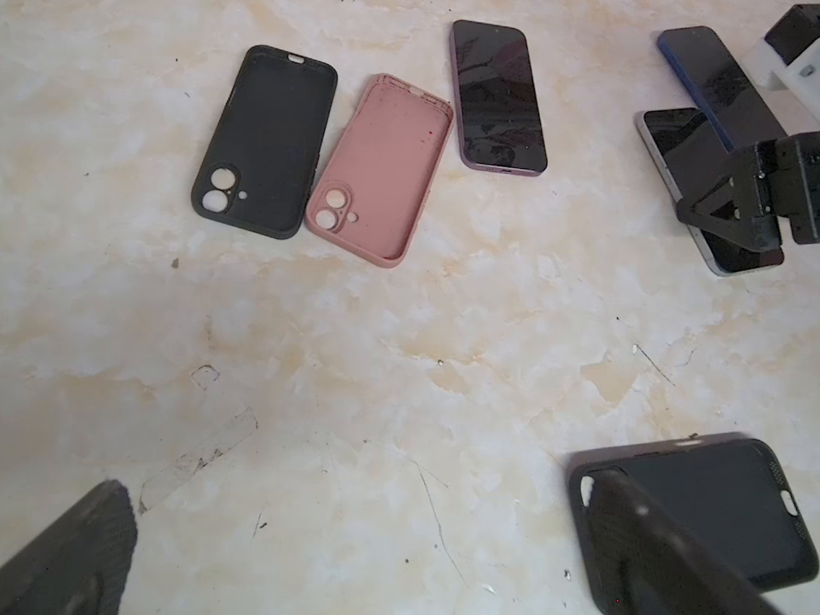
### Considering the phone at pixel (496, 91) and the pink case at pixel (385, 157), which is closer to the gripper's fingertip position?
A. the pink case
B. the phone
A.

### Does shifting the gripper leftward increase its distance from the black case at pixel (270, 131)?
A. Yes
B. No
B.

